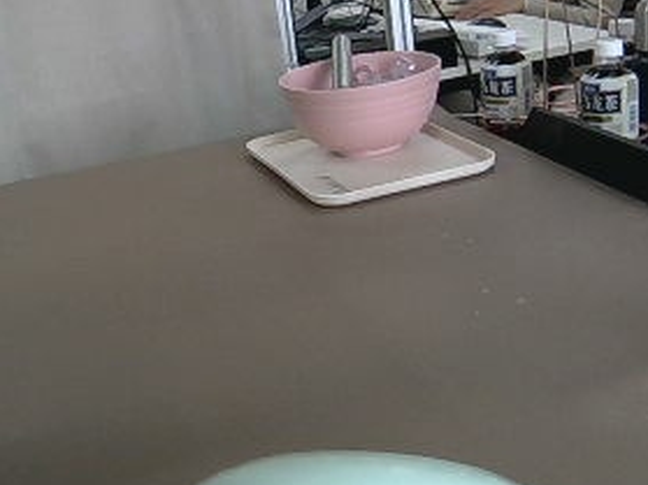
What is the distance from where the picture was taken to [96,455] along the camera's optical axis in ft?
2.345

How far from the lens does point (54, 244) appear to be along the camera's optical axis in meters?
1.140

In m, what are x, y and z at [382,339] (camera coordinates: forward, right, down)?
(0.830, 0.044, 0.075)

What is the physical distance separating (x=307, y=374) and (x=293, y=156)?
0.572 metres

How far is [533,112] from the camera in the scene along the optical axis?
4.048 feet

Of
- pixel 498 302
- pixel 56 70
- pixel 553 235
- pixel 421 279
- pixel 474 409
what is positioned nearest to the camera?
pixel 474 409

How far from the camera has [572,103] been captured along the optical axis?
1354 mm

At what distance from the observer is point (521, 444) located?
2.191 ft

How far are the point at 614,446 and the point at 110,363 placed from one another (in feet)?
1.293

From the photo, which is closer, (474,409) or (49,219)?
(474,409)

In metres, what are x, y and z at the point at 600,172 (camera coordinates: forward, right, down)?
(1.100, 0.278, -0.071)

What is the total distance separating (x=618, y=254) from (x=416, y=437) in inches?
12.81

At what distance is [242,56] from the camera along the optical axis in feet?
6.657

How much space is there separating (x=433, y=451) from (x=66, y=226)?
0.650 metres

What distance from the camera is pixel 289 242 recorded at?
1.055 meters

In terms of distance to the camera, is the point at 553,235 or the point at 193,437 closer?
the point at 193,437

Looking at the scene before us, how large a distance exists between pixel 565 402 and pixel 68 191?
801 mm

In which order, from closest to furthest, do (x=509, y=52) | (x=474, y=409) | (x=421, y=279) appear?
(x=474, y=409), (x=421, y=279), (x=509, y=52)

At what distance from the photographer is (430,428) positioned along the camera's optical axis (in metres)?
0.698

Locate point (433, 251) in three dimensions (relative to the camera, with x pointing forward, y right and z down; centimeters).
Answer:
(98.7, 9.9, 0.8)

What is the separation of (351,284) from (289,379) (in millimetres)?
169

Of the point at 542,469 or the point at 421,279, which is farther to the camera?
the point at 421,279

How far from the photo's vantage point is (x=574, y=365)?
754 millimetres
